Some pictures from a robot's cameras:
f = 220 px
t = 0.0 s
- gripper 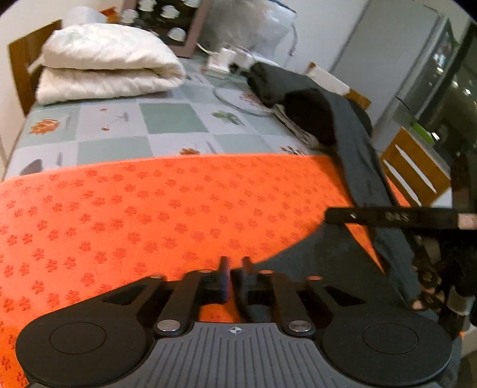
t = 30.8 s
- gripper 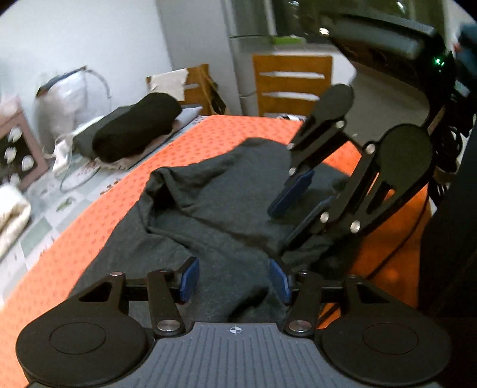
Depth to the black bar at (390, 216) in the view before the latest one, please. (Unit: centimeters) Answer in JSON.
{"value_cm": 16}
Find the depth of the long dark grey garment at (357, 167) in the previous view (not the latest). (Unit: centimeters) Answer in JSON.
{"value_cm": 36}
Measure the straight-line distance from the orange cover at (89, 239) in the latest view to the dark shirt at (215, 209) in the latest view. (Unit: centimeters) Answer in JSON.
{"value_cm": 21}
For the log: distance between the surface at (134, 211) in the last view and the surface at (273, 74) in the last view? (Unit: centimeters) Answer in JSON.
{"value_cm": 107}
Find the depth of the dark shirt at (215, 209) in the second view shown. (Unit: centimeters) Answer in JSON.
{"value_cm": 28}
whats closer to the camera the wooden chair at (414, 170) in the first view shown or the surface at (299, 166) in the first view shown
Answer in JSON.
{"value": "surface at (299, 166) in the first view shown"}
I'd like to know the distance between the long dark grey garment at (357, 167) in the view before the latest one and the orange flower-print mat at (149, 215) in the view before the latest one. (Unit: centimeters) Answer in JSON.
{"value_cm": 35}
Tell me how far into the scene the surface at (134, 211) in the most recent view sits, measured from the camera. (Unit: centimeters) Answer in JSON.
{"value_cm": 26}
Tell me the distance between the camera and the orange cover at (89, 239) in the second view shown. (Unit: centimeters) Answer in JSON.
{"value_cm": 30}
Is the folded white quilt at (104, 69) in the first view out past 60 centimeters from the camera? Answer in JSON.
{"value": false}
